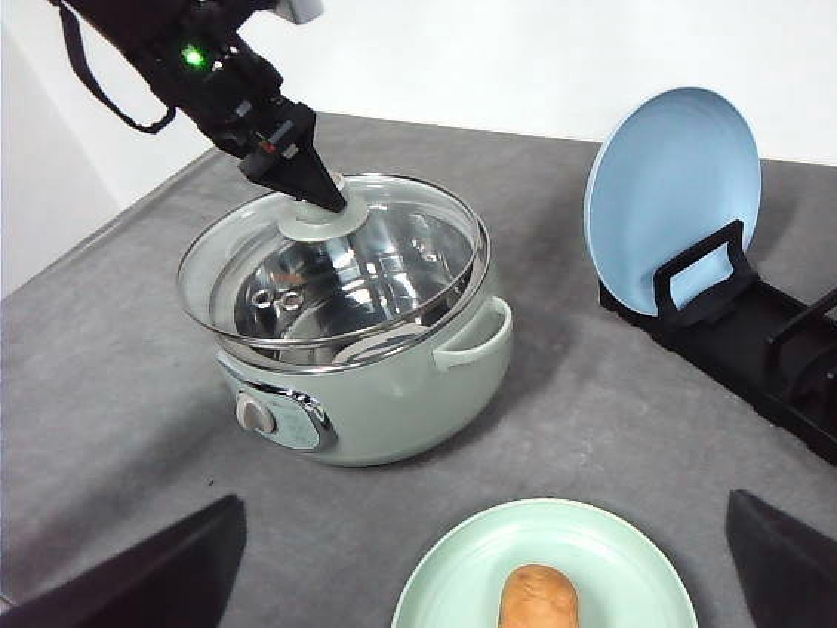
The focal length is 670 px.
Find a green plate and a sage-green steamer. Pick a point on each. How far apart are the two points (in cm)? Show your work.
Green plate: at (443, 621), depth ≈ 46.7 cm
Sage-green steamer: at (400, 406), depth ≈ 51.0 cm
Gap in the image plane ≈ 15.0 cm
Depth gap = 51.0 − 46.7 = 4.3 cm
Straight-line distance = √(gap in the image plane² + depth gap²) = √(15.0² + 4.3²) = 15.6 cm
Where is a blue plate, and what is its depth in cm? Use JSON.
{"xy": [673, 176], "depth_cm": 61.7}
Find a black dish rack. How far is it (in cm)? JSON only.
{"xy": [800, 356], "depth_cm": 57.0}
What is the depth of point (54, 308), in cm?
82.5
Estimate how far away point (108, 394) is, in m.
0.701
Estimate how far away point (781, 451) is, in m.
0.529
